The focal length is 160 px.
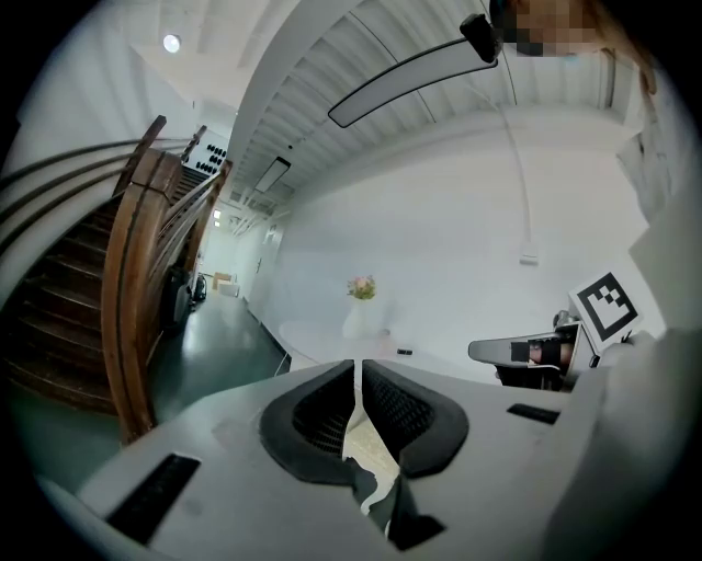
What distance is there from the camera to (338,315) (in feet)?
4.255

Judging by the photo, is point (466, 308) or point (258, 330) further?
point (258, 330)

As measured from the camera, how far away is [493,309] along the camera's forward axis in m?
0.620

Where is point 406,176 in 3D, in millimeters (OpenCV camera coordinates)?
(408, -795, 1134)

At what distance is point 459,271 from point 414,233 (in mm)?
372

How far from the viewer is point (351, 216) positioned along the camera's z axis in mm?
1474

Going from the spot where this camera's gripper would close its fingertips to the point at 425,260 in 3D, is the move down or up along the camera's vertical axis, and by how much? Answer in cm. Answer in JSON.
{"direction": "up", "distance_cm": 16.4}

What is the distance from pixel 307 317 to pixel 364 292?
1.028m

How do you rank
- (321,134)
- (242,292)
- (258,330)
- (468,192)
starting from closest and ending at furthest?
(468,192) → (321,134) → (258,330) → (242,292)

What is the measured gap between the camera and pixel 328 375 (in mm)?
86

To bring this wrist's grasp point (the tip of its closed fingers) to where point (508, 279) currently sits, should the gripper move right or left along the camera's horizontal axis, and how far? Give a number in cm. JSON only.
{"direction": "right", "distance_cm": 69.9}

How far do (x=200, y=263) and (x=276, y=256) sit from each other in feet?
10.178

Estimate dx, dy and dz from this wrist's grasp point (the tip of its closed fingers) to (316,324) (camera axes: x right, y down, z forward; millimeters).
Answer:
(-209, 194, 753)

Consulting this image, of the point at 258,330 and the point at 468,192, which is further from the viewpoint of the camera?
the point at 258,330

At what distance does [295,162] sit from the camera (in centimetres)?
206.5

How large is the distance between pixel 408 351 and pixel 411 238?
26.49 inches

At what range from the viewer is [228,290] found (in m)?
3.873

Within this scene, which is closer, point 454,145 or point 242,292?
point 454,145

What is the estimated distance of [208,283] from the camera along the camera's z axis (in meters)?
3.772

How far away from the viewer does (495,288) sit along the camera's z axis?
631 mm

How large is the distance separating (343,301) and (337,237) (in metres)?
0.638

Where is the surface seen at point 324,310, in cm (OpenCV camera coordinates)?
(-26.0, 27.7, 142.5)

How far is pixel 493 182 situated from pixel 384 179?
0.855 metres

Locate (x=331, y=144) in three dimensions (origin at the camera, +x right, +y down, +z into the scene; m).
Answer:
(-0.260, -1.603, 1.631)

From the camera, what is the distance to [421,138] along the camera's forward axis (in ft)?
3.609

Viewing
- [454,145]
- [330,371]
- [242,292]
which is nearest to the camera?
[330,371]

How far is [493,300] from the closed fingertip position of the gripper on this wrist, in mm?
820
